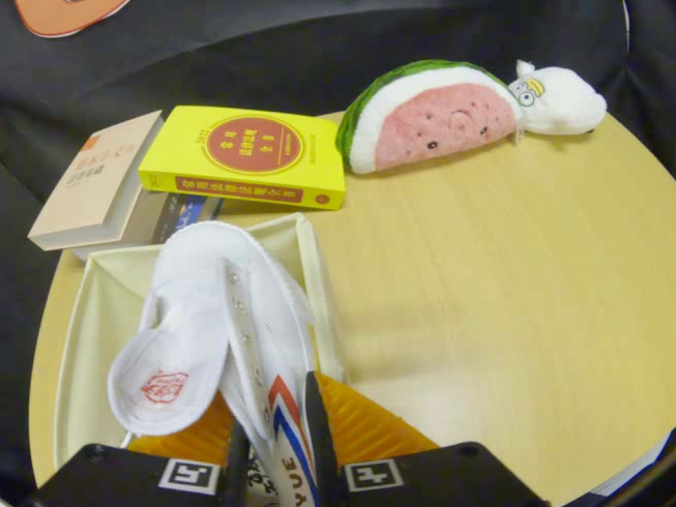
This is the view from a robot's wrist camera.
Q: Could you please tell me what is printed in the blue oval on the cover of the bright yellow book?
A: The oval is red, not blue, and has Chinese characters in it.
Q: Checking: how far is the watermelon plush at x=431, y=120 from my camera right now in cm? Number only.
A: 39.4
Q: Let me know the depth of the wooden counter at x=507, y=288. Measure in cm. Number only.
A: 33.8
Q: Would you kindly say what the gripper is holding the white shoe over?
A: The shoe is being held over a cream-coloured open bin.
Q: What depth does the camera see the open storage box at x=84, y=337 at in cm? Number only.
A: 19.2
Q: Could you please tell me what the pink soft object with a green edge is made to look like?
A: A slice of watermelon
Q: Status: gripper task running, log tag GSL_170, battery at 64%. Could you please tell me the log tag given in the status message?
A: GSL_170
